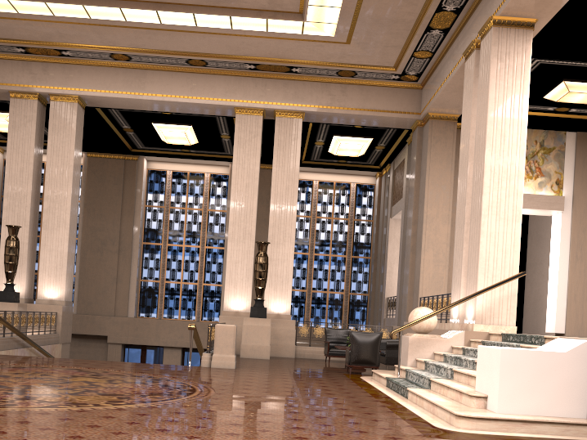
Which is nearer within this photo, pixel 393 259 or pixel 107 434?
pixel 107 434

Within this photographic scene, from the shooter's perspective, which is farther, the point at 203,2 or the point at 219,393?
the point at 203,2

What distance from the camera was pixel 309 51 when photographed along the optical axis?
57.9ft

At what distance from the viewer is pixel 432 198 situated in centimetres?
1826

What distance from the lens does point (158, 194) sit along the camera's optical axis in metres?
26.2

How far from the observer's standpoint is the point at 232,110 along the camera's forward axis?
1943 centimetres

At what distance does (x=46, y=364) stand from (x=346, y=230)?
1601 centimetres

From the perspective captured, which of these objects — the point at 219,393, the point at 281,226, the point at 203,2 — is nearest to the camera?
the point at 219,393

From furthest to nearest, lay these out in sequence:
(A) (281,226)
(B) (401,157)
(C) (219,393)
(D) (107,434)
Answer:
(B) (401,157), (A) (281,226), (C) (219,393), (D) (107,434)

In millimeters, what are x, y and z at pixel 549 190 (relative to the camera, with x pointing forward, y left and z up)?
(19169, -6725, 745)

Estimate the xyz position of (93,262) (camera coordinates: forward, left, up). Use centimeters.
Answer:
(2512, 697, -147)

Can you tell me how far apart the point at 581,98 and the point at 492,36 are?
487 cm

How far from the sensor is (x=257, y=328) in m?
16.8

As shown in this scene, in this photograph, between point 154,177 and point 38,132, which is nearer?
point 38,132

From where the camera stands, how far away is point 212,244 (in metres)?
26.0

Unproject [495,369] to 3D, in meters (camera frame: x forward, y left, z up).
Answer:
(7.35, -2.10, -1.54)

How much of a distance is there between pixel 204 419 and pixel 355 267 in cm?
1982

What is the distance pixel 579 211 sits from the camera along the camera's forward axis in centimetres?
1905

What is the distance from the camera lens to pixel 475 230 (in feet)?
41.6

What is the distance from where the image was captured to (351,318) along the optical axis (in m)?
25.8

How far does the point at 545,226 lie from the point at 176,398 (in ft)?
64.4

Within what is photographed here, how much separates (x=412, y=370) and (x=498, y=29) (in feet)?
19.8

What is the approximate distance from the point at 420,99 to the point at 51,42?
928 cm
